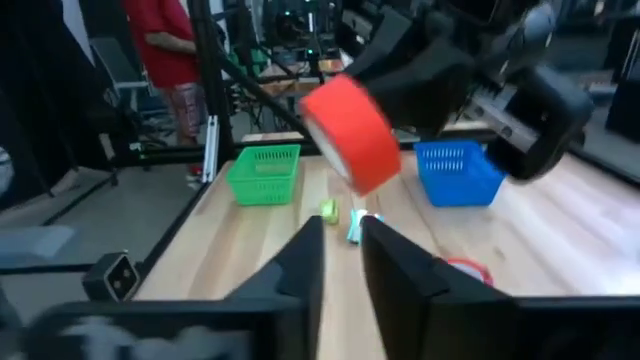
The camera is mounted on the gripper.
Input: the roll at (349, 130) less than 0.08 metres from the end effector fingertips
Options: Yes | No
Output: Yes
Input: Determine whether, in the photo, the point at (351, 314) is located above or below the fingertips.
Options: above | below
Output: below
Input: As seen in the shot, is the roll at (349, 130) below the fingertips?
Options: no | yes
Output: no
